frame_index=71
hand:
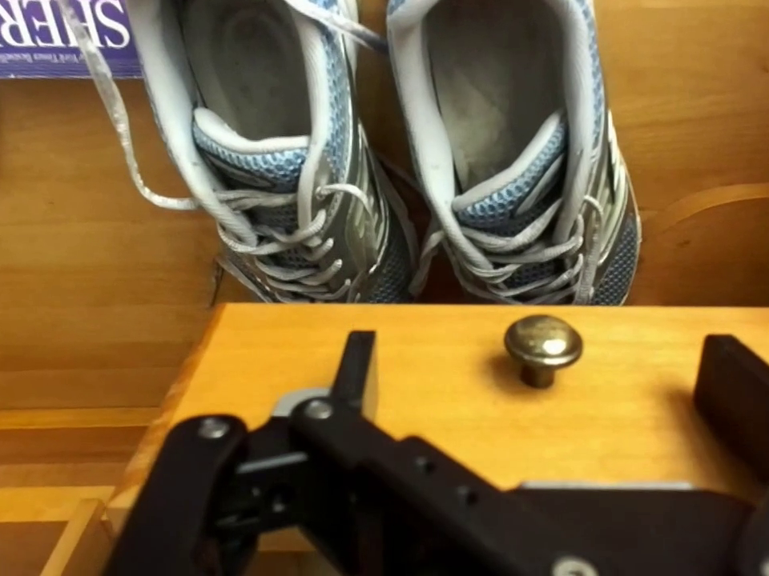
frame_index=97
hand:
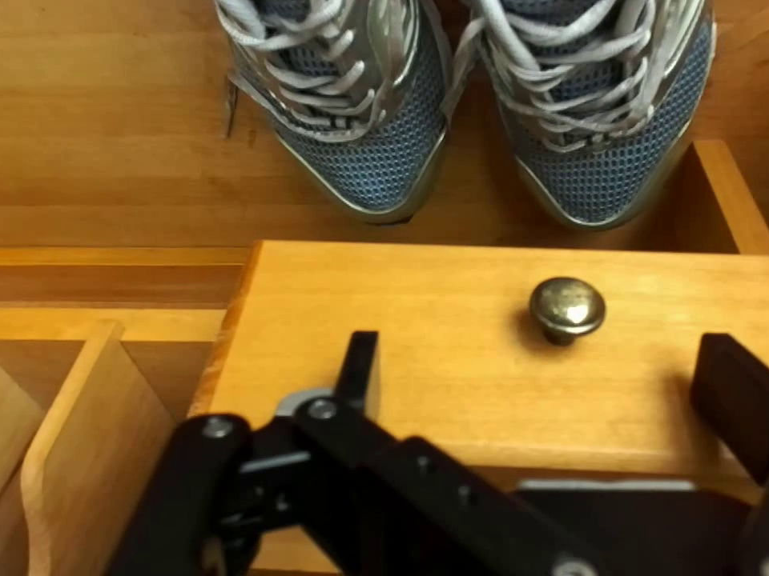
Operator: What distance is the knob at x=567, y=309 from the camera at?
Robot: 16.0 cm
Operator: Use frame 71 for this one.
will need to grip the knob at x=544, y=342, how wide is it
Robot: 1.9 cm
